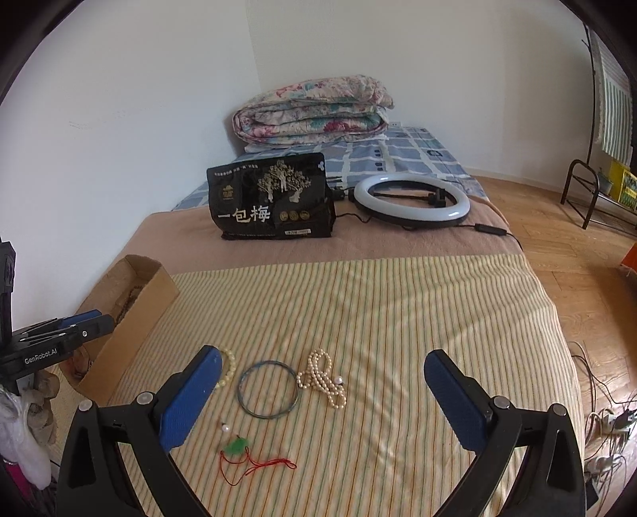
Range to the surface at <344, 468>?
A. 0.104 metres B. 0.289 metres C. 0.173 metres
C.
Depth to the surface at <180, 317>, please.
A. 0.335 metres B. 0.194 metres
A.
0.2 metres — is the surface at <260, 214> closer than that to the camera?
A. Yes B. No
B.
